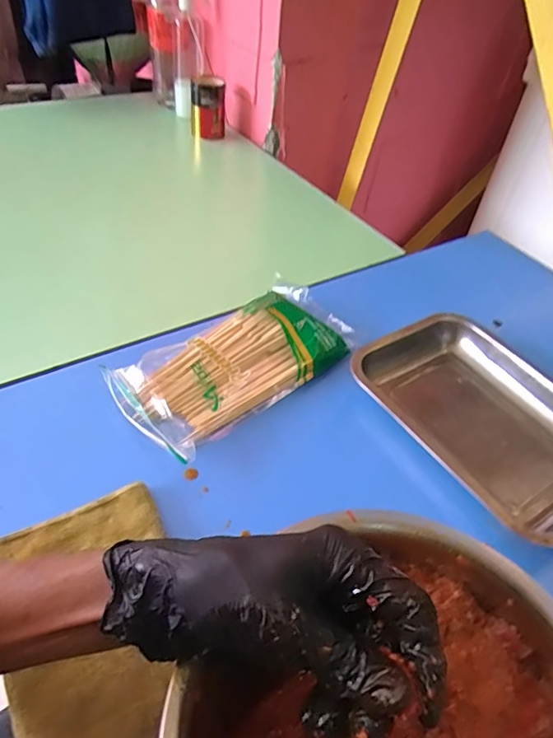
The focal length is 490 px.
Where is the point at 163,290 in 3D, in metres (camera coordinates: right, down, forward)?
(-0.384, -0.266, 1.673)

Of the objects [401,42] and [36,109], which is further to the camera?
[36,109]

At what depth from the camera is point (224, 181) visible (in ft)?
3.83

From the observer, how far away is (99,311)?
1.72m

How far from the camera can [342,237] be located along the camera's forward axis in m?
1.25

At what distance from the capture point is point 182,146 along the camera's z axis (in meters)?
1.17

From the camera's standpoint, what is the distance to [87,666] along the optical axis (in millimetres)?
332

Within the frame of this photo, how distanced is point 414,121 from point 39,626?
1202 mm

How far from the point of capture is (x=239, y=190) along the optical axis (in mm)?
1181

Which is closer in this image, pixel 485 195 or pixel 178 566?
pixel 178 566

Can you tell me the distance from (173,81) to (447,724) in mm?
1191

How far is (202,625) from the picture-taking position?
0.23 m

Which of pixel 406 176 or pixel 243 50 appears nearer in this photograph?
pixel 243 50

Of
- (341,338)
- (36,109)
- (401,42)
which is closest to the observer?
(341,338)

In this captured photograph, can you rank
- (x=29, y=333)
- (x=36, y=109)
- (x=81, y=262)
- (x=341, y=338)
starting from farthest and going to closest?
(x=29, y=333)
(x=81, y=262)
(x=36, y=109)
(x=341, y=338)

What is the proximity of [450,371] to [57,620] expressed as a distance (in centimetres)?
47.5

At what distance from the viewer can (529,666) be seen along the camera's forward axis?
29.7 cm

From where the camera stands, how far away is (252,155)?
1050mm

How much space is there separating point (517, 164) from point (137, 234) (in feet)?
3.42

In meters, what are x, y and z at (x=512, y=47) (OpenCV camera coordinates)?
(0.529, -0.722, 1.108)

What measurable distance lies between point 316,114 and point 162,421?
0.77m

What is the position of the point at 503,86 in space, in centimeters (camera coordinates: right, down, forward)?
(54.5, -67.9, 118.5)

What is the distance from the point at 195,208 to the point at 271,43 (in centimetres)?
51.5
